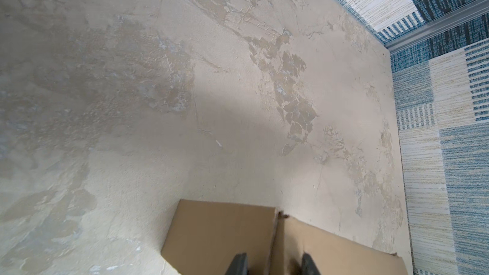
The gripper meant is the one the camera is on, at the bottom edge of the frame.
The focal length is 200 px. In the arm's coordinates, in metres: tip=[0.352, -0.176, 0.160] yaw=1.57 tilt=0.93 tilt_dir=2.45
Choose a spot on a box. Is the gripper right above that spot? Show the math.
Box: at (219, 235)
Going straight down, the gripper lands at: (270, 267)
Offset right in the picture ~ -0.004 m
Offset up in the picture ~ 0.008 m
Picture right, in the arm's axes = (cos(yaw), sin(yaw)) = (cos(1.57), sin(1.57)) = (0.001, 1.000)
Picture up, in the arm's axes = (-sin(yaw), cos(yaw)) = (-1.000, 0.001)
Move = offset right * picture right + offset up * picture up = -0.004 * (0.001, 1.000) + 0.008 * (-1.000, 0.001) = (-0.008, -0.004) m
New position = tip + move = (0.352, -0.176) + (-0.008, -0.004) = (0.344, -0.180) m
Length of the move = sqrt((-0.008)**2 + (-0.004)**2) = 0.009 m
Lined up (within 0.02 m)? 0.009 < 0.02, so yes
